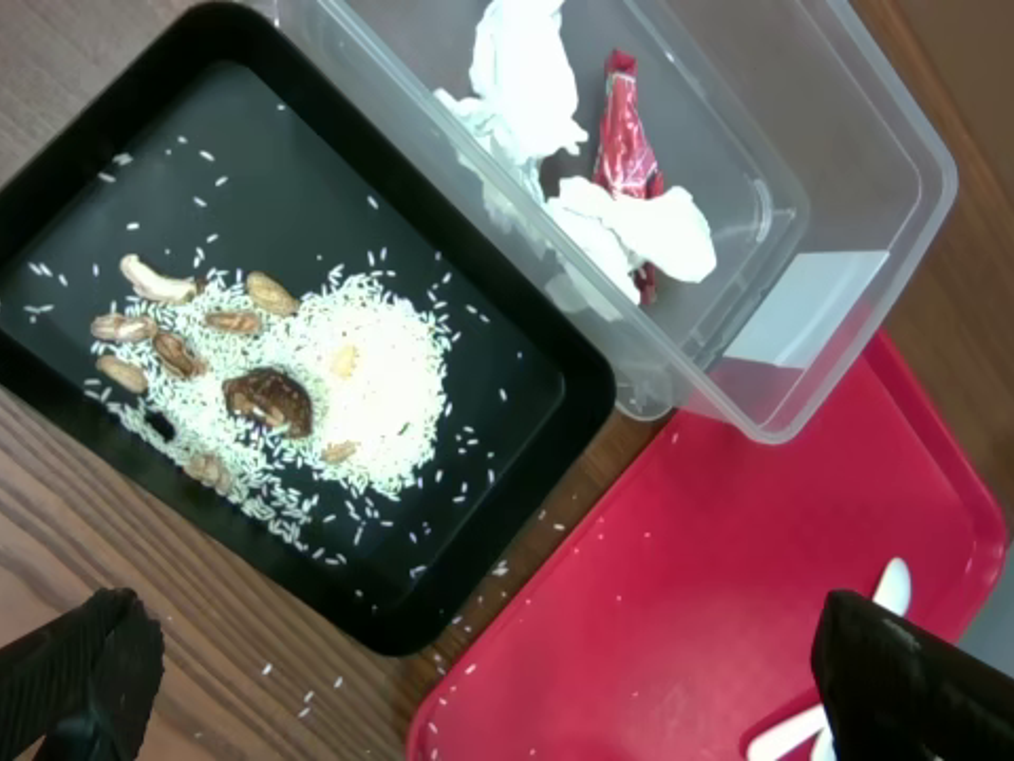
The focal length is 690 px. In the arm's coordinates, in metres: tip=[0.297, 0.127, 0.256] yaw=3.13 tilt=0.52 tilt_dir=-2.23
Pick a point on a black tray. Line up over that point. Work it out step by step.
Black tray: at (324, 199)
Where the gripper would land: (313, 427)
Error right in the picture ≈ 0.006 m
Error up in the picture ≈ 0.113 m
Picture right, in the arm's axes = (cos(yaw), sin(yaw)) = (cos(3.13), sin(3.13)) = (-1.000, 0.012)
Picture up, in the arm's axes = (-sin(yaw), cos(yaw)) = (-0.012, -1.000)
Move = error right × picture right + error up × picture up = 0.006 × (-1.000, 0.012) + 0.113 × (-0.012, -1.000) = (-0.007, -0.113) m
New position = tip + move = (0.297, 0.127) + (-0.007, -0.113) = (0.290, 0.014) m
Distance to move = √((-0.007)² + (-0.113)²) = 0.113 m
Lined up before the move (within 0.02 m)? 0.113 ≥ 0.02, so no
